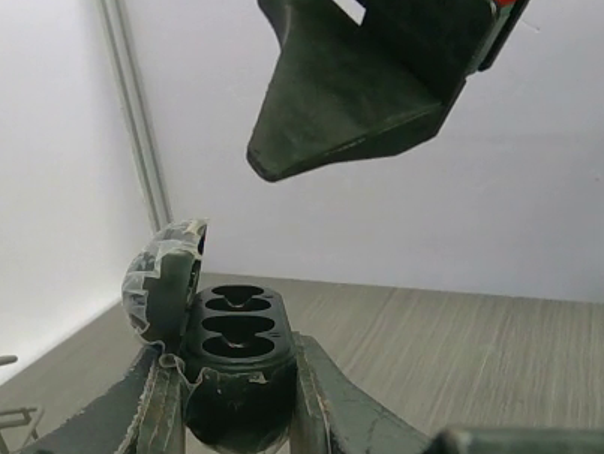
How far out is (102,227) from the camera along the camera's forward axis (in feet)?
3.00

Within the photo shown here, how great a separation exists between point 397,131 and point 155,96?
2.618 feet

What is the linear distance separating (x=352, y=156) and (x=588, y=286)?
2.180 feet

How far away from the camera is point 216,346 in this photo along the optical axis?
11.9 centimetres

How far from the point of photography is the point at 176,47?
88.6 cm

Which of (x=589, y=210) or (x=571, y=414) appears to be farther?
(x=589, y=210)

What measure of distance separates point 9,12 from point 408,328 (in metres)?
0.65

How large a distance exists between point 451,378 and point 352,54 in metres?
0.46

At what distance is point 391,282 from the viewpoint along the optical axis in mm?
874

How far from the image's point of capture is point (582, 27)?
66.5cm

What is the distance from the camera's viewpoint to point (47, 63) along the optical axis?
2.659 ft

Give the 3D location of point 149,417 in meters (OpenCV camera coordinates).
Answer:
(-0.024, 0.029, 0.087)

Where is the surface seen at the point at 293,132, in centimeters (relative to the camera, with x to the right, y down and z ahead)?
(-0.3, -2.9, 18.5)

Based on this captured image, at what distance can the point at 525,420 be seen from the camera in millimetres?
529

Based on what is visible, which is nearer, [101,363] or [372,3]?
[372,3]

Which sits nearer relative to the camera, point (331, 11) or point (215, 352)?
point (215, 352)

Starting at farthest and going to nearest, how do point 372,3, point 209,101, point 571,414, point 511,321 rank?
point 209,101
point 511,321
point 571,414
point 372,3

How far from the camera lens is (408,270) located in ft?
2.81

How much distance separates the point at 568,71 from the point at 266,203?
441 mm

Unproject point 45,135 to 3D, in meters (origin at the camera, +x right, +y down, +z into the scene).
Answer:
(-0.361, -0.129, 0.812)

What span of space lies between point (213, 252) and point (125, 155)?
0.715 feet

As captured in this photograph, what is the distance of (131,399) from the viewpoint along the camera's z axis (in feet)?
0.31

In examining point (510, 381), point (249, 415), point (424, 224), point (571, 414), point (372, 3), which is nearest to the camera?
point (249, 415)
